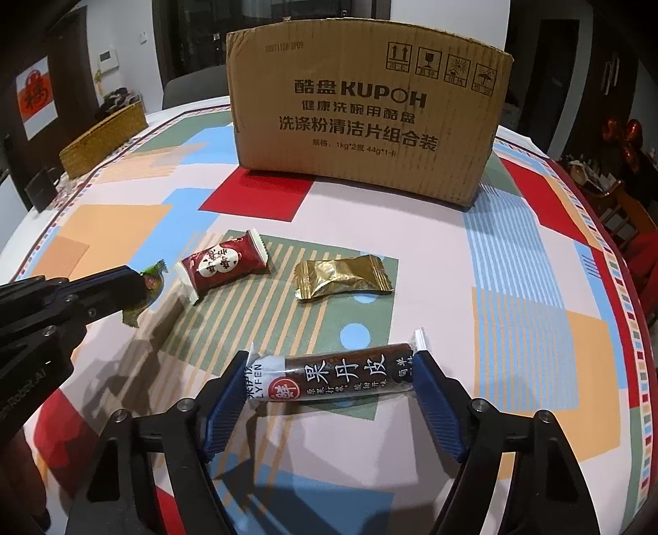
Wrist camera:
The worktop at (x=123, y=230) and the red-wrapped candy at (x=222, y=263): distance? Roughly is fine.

164 mm

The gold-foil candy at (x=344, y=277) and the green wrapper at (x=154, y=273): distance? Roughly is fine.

109 mm

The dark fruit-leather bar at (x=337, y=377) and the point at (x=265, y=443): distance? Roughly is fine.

51 mm

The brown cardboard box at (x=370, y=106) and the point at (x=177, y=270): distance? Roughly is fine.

184 mm

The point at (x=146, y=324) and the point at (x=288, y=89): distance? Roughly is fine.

205 mm

